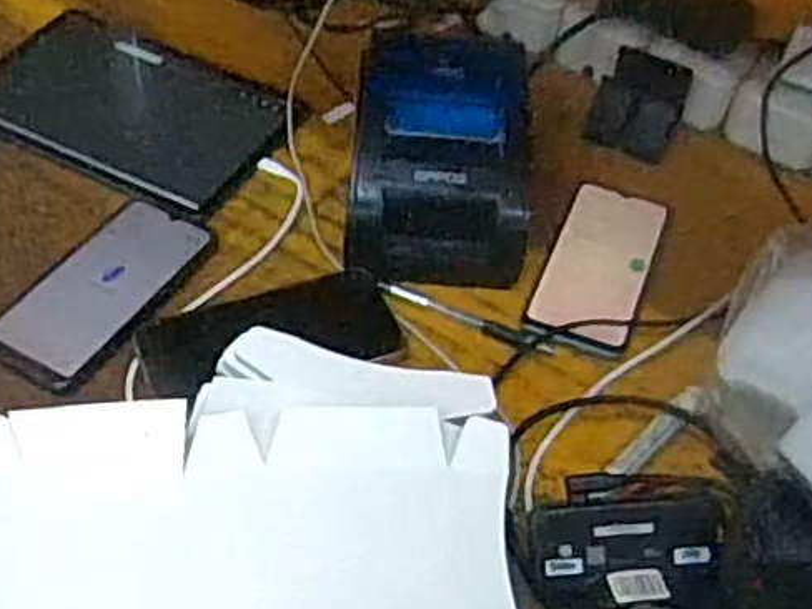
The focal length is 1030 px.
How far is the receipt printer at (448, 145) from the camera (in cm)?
73.8
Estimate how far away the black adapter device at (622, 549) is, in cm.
56.8
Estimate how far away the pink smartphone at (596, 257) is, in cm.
75.6
